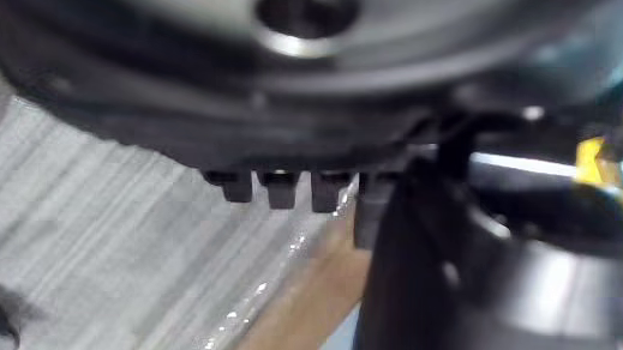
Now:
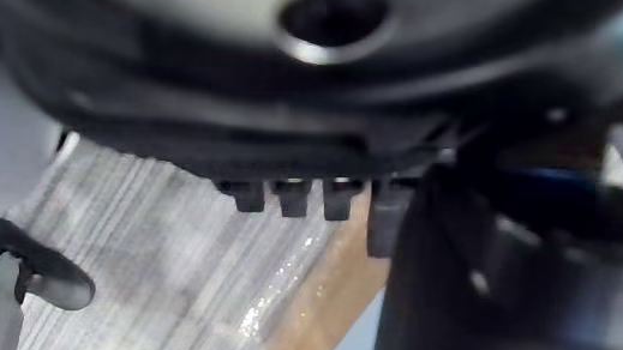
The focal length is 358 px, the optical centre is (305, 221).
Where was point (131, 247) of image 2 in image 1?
[89, 285]
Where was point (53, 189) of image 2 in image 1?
[20, 225]
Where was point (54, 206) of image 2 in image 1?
[17, 241]
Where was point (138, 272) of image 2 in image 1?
[92, 311]
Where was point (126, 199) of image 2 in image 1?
[93, 239]
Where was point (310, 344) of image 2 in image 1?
out of view
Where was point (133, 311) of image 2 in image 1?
out of view
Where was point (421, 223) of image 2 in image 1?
on the gripper
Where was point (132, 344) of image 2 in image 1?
out of view
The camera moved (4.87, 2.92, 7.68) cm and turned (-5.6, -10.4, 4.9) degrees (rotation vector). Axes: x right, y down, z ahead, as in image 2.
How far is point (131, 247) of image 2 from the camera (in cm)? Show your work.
In image 1: (89, 285)
Lens distortion: small
With the camera's turn undone = (89, 285) rotated by (5.6, 10.4, -4.9) degrees = (176, 259)
Shift in x = 176 − 131 = 45 px
Pixels from centre = 176 − 305 = -129 px
Depth = (focal length × move right − pixels from centre × move ahead) ÷ shift = (358 × 4.87 − (-129) × 7.68) ÷ 45 = (1743.46 − (-990.72)) ÷ 45 = 2734.18 ÷ 45 = 60.8 cm
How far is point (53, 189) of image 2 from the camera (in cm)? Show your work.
In image 1: (20, 225)
Lens distortion: small
With the camera's turn undone = (20, 225) rotated by (5.6, 10.4, -4.9) degrees = (113, 210)
Shift in x = 113 − 53 = 60 px
Pixels from centre = 113 − 305 = -192 px
Depth = (focal length × move right − pixels from centre × move ahead) ÷ shift = (358 × 4.87 − (-192) × 7.68) ÷ 60 = (1743.46 − (-1474.56)) ÷ 60 = 3218.02 ÷ 60 = 53.6 cm
